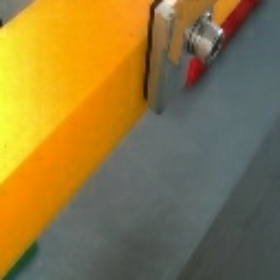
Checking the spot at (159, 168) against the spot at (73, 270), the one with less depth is the spot at (73, 270).
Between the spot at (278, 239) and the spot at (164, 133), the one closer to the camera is the spot at (278, 239).
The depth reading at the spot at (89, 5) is 131 mm.
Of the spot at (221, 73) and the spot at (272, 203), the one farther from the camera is the spot at (221, 73).
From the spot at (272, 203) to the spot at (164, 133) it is 121 mm.
